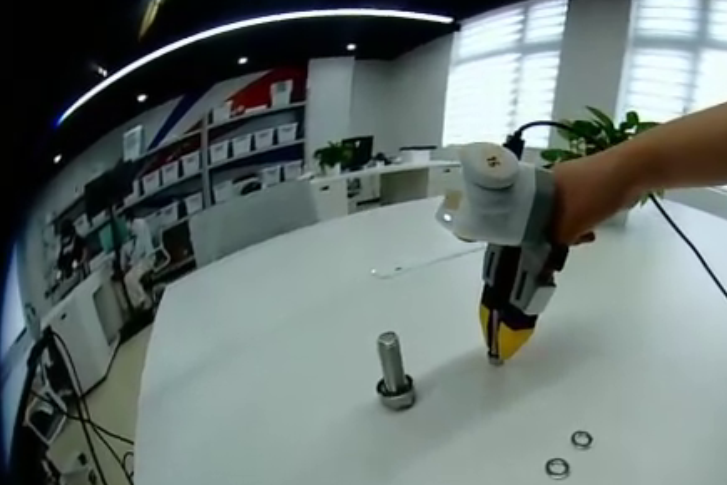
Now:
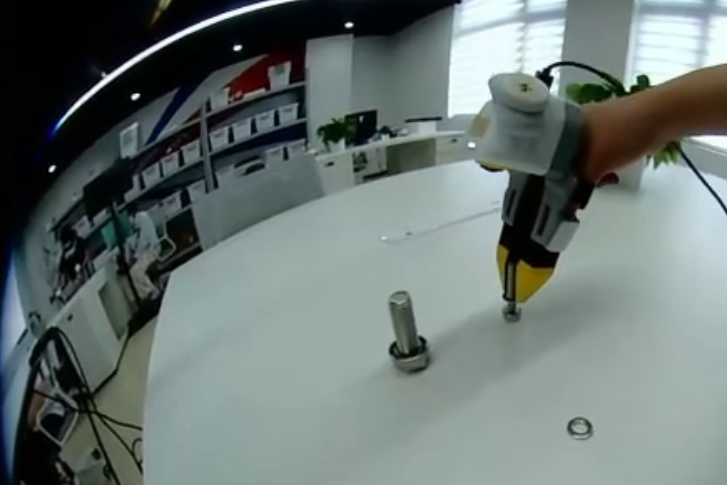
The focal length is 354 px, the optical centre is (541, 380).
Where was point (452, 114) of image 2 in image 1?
[446, 144]
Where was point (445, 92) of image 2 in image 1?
[441, 121]
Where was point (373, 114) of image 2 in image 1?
[369, 140]
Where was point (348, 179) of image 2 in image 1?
[342, 205]
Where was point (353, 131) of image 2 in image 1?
[349, 156]
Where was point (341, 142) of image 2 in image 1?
[337, 167]
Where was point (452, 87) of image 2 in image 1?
[447, 116]
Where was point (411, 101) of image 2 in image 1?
[408, 127]
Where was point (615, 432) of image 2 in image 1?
[596, 471]
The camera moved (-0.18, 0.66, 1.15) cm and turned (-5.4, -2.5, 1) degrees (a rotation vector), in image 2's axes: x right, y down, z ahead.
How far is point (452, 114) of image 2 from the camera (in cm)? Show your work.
Match in image 1: (446, 144)
Lens distortion: too large to triangulate
Depth ≈ 336.5 cm
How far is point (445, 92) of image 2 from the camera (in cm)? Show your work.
Match in image 1: (441, 121)
Lens distortion: too large to triangulate
Depth ≈ 319.9 cm
